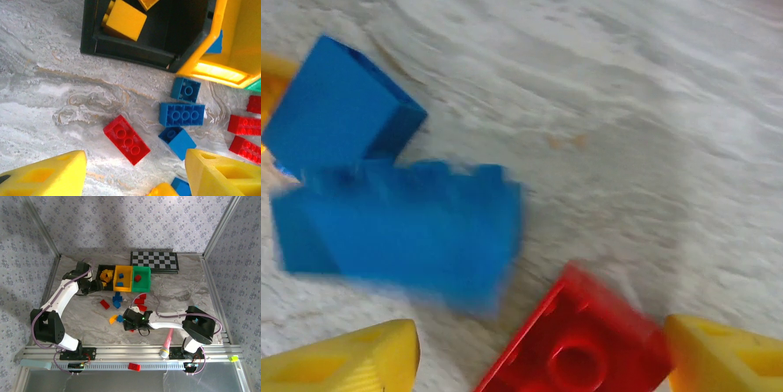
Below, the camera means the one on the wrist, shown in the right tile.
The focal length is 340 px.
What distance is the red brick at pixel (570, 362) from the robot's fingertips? The fingertips are 1.1 cm from the red brick at pixel (570, 362).
